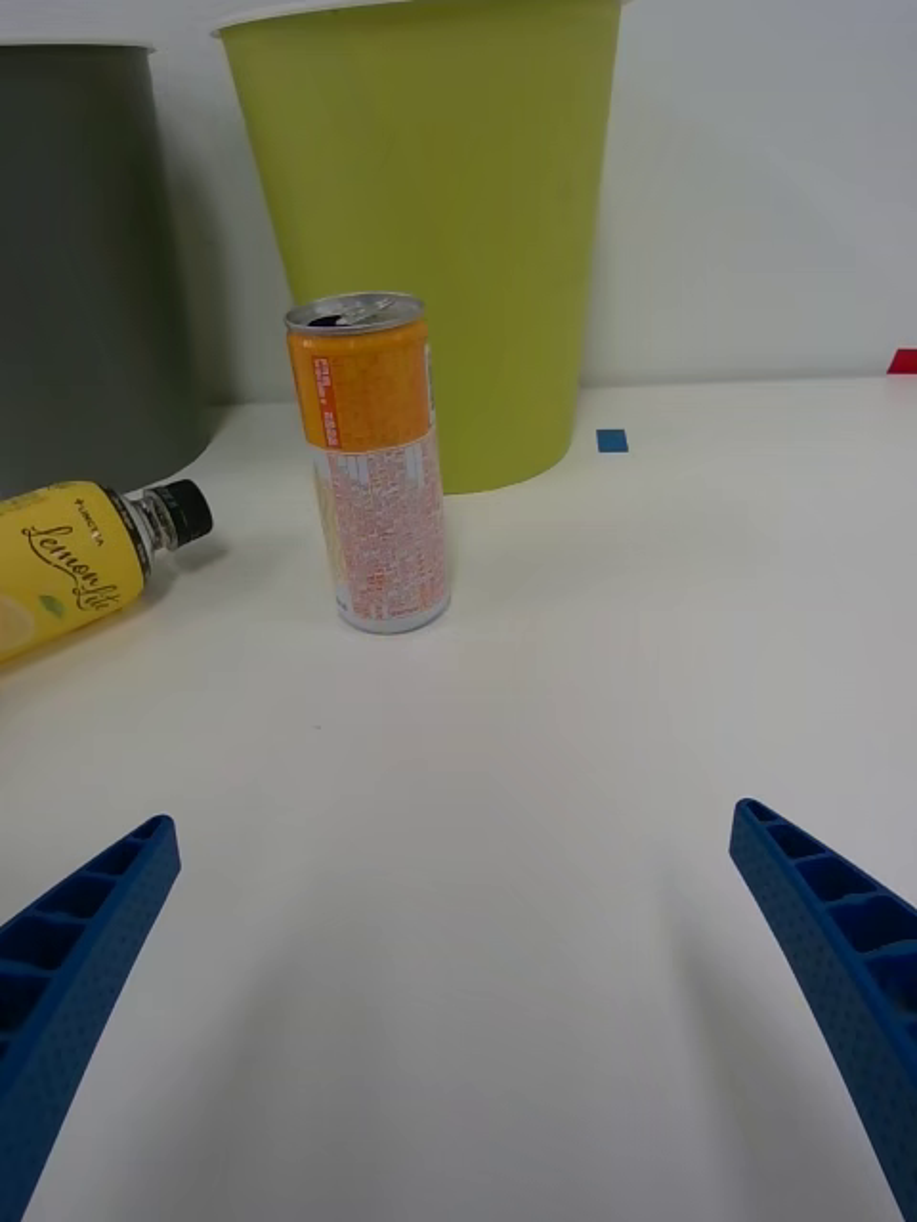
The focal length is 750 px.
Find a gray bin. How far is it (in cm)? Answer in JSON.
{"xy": [86, 258], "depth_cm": 40.6}
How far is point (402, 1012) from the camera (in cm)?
19.6
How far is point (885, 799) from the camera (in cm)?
24.1
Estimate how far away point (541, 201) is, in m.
0.357
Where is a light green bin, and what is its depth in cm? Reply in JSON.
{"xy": [438, 210], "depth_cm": 34.5}
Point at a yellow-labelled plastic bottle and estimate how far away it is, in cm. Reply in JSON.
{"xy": [86, 558], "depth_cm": 32.4}
